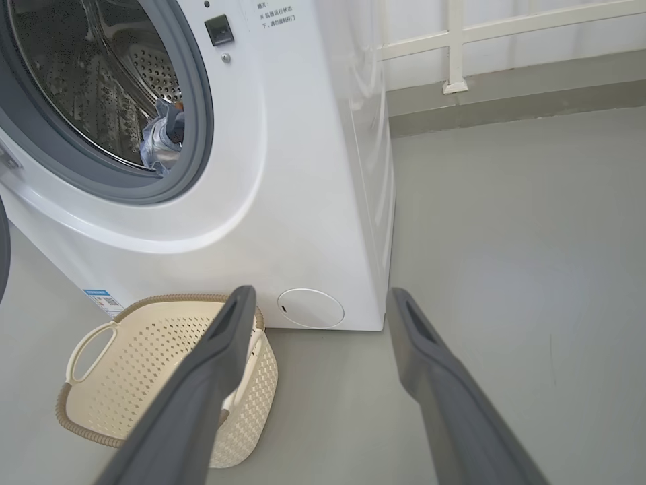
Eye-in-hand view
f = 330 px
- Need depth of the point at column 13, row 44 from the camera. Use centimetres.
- 37.3 cm
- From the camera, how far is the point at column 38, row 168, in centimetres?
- 43.2 cm
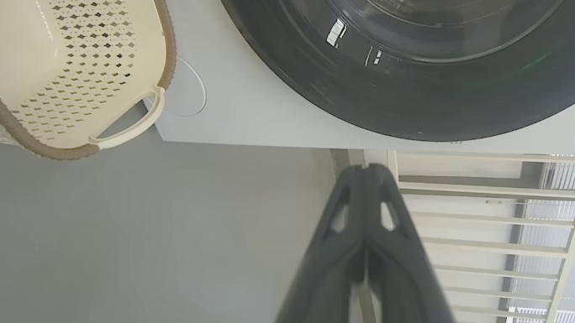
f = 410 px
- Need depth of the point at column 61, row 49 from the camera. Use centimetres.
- 51.2 cm
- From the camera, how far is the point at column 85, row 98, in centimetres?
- 47.6 cm
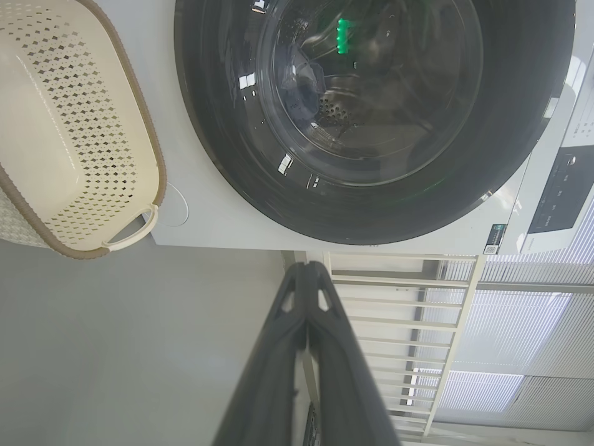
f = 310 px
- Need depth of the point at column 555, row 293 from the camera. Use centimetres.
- 144.0 cm
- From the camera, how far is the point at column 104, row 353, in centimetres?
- 53.2 cm
